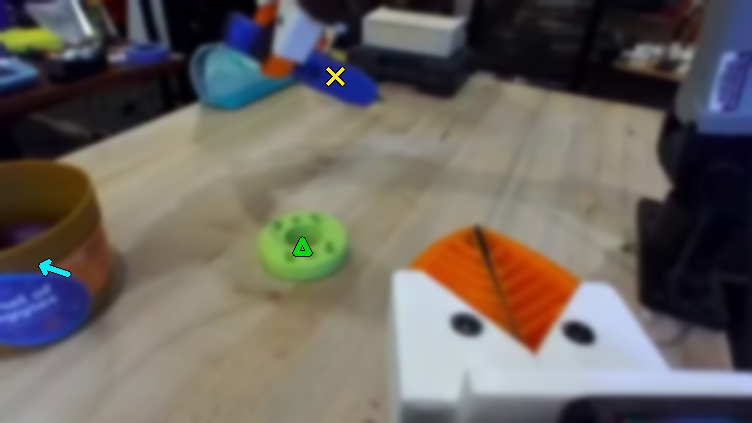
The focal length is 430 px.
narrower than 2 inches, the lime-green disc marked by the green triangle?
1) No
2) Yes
1)
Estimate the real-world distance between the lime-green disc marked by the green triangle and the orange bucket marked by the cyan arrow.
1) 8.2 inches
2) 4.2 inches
1)
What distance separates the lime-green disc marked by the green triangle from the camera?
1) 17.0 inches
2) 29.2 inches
1)
